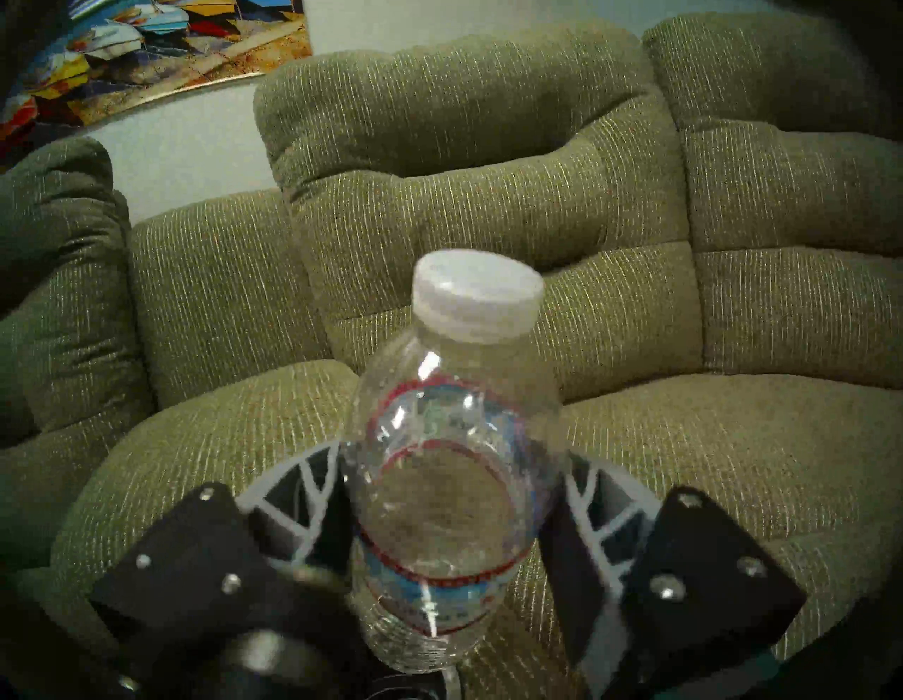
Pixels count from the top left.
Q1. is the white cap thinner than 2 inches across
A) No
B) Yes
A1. B

